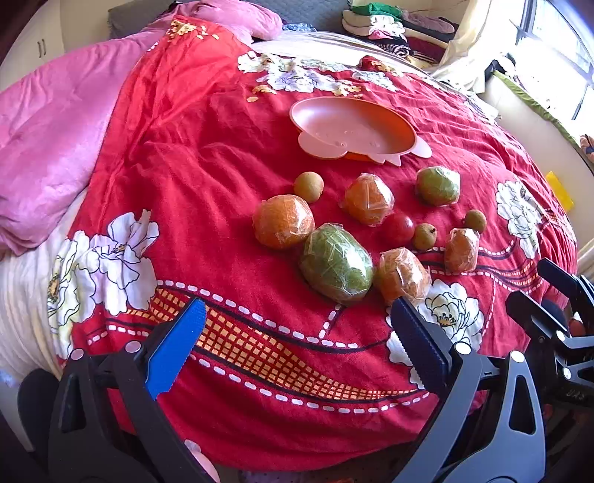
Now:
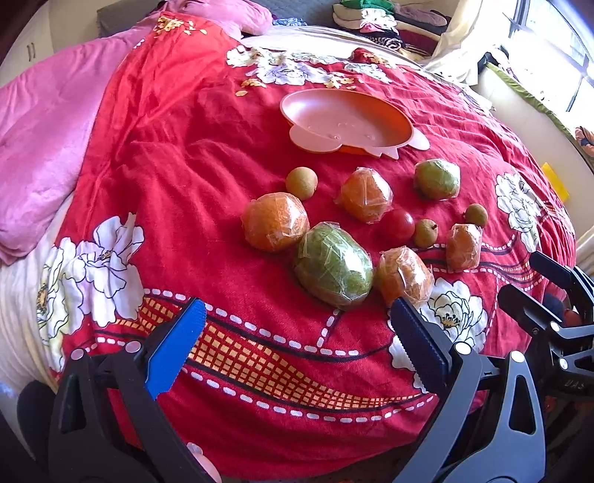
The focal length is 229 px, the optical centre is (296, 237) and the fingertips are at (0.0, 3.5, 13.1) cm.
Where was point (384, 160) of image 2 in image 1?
[387, 167]
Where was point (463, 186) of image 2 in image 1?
[463, 193]
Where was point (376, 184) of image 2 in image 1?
[378, 189]
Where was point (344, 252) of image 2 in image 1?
[346, 250]
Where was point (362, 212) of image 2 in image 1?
[364, 215]
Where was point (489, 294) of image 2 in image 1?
[485, 297]
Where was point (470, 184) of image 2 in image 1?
[470, 191]
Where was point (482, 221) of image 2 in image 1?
[480, 227]
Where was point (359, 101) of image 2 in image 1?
[366, 110]
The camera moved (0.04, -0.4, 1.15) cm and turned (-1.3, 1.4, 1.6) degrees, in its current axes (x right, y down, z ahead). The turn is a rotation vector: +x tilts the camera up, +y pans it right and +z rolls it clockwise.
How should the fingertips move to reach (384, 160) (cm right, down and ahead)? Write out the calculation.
Same point in image 1: (387, 167)
Lens distortion: small
With the camera's turn undone = (387, 167) rotated by (1.3, -1.4, -1.6) degrees = (379, 160)
Disparity in x = 379 - 384 = -5 px, too small to triangulate
Depth ≈ 20.9 cm
Right of the camera ≈ 8.8 cm
Down from the camera ≈ -7.8 cm
Offset = (right, down, depth) - fingertips = (8.8, -7.8, 20.9) - (0.0, 3.5, 13.1) = (8.8, -11.3, 7.8) cm
Between the fingers? no
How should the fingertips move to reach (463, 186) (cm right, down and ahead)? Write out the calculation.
Same point in image 1: (463, 193)
Lens distortion: too large to triangulate
Depth ≈ 20.2 cm
Right of the camera ≈ 18.7 cm
Down from the camera ≈ -5.7 cm
Offset = (right, down, depth) - fingertips = (18.7, -5.7, 20.2) - (0.0, 3.5, 13.1) = (18.7, -9.2, 7.1) cm
Between the fingers? no
